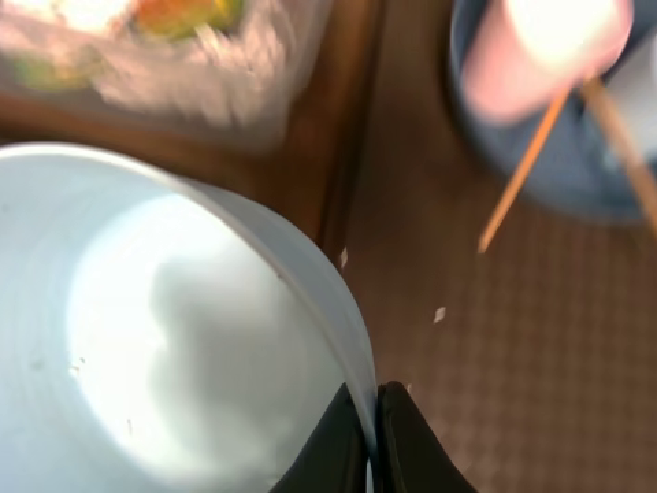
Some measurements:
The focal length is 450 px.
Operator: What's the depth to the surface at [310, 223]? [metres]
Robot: 0.277 m
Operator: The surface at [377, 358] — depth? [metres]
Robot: 0.263 m
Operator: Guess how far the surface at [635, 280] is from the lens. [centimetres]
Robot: 29.8 cm
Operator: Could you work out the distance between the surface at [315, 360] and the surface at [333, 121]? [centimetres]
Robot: 19.9 cm
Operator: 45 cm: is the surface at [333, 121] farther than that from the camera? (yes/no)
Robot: no
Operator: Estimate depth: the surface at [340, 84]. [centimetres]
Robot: 30.0 cm
